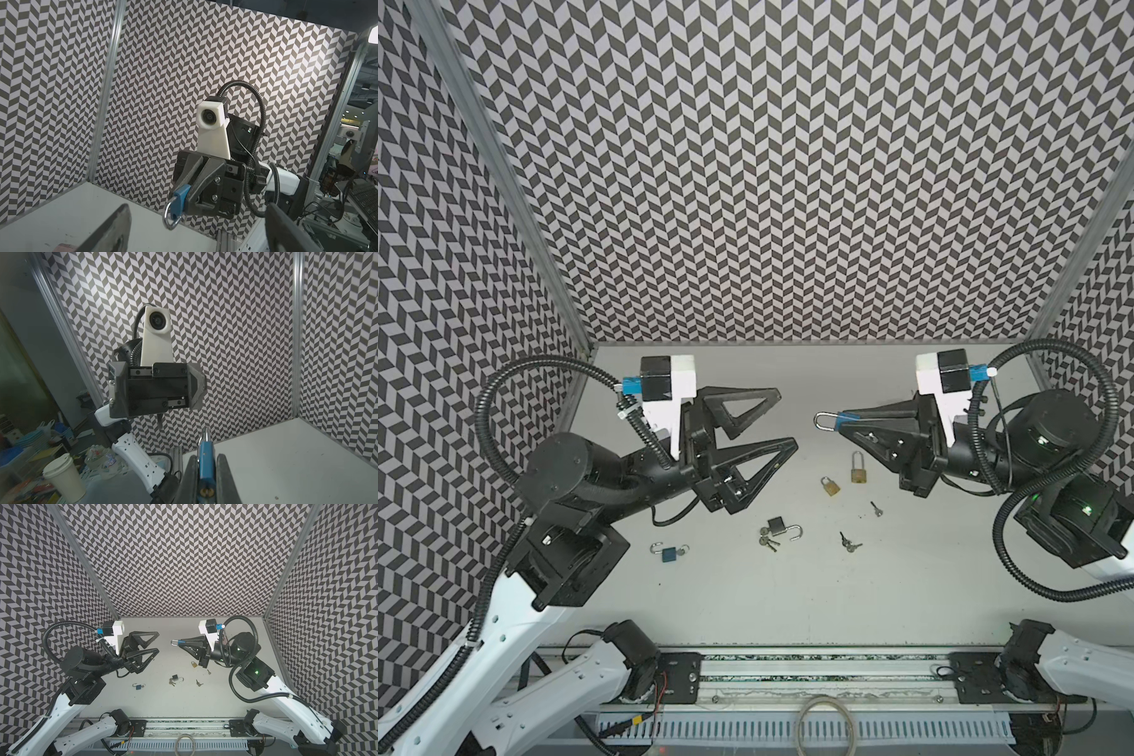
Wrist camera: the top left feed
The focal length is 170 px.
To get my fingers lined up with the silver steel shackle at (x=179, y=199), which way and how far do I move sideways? 1.3 cm left.
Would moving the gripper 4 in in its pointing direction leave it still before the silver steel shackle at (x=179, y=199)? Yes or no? No.
